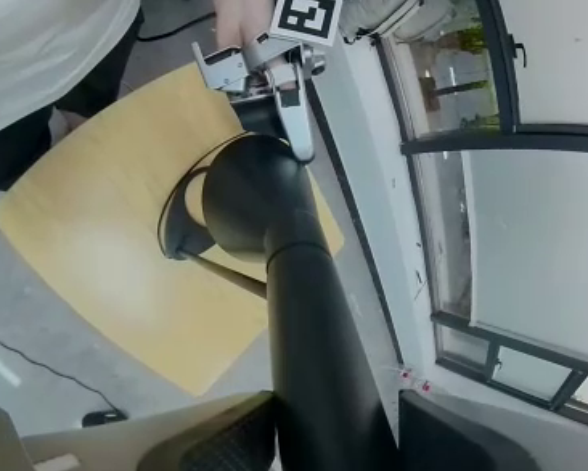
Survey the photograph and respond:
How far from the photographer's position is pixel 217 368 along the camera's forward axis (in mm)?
566

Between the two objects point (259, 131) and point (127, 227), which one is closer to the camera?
point (259, 131)

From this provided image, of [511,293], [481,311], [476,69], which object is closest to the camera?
[476,69]

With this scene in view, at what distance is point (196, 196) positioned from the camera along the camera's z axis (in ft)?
1.687

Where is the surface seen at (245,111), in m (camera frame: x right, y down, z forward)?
(-0.066, -0.161, 0.310)

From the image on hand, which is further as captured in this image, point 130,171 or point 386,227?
point 386,227

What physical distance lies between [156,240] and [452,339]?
298.6cm

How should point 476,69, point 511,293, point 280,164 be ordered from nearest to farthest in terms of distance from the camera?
1. point 280,164
2. point 476,69
3. point 511,293

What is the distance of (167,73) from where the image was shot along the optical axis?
45.6cm

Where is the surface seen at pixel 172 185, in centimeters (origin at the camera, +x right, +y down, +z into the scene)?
(-24.8, -10.5, 48.9)

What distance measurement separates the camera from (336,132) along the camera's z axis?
4.973 feet

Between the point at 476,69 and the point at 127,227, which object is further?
the point at 476,69

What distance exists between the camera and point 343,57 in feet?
3.898

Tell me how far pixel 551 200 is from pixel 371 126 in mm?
1113

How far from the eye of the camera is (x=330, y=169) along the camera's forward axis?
5.613ft

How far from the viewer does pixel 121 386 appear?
107.3 centimetres

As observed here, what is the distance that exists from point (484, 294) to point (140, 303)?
2207 millimetres

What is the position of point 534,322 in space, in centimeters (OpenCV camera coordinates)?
(187.5, 62.4, 126.5)

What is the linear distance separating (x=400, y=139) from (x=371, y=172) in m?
0.316

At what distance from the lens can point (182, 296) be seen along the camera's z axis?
0.515m

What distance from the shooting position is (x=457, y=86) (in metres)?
1.083

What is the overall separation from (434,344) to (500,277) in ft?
4.402

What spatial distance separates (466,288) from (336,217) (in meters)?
1.303
